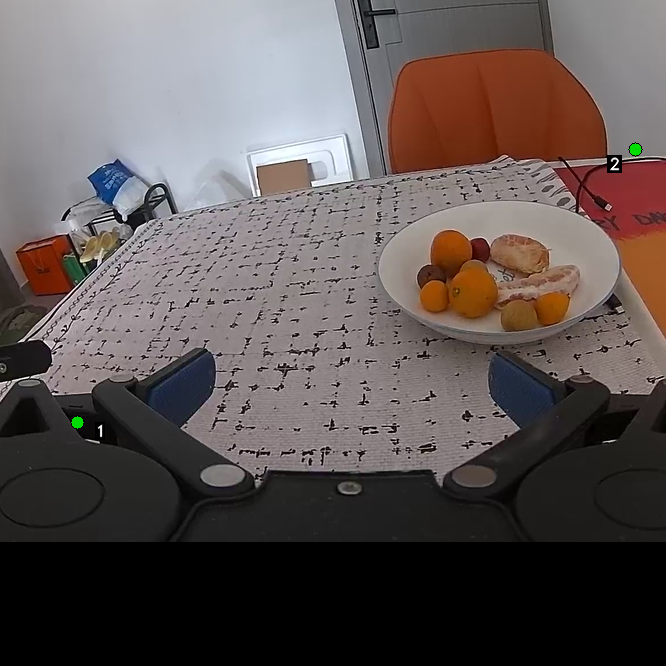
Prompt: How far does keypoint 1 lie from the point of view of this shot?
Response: 78 millimeters

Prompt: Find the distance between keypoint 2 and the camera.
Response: 1024 millimeters

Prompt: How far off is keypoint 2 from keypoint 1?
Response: 1410 millimeters

